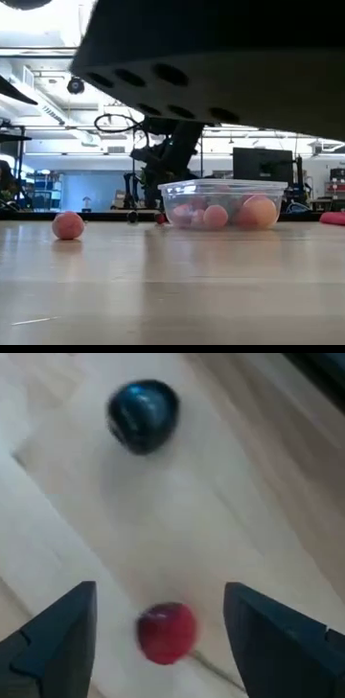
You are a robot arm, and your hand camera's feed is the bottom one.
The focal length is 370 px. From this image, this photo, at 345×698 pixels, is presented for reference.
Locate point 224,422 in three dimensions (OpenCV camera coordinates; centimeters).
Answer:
(1.8, -3.6, 13.6)

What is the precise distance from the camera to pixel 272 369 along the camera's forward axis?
0.439ft

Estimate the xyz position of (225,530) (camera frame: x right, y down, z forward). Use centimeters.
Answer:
(1.8, 0.2, 13.6)

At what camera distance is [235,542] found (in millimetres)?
135

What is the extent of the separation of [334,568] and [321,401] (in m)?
0.056

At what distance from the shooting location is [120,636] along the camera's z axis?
141 millimetres

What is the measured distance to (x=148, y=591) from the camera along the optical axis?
0.457 ft

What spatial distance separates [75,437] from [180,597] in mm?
73

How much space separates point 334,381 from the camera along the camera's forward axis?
0.411 ft

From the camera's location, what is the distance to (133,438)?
12.2 cm

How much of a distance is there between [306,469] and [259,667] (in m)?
0.073

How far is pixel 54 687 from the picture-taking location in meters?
0.062

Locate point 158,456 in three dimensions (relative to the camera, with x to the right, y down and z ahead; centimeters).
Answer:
(-0.5, -2.5, 13.9)

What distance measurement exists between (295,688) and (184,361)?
0.113 m

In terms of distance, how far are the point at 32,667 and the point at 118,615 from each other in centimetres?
8.4

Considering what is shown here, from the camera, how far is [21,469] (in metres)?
0.146

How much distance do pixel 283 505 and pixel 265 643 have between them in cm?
6.2

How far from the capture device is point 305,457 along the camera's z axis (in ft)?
0.435
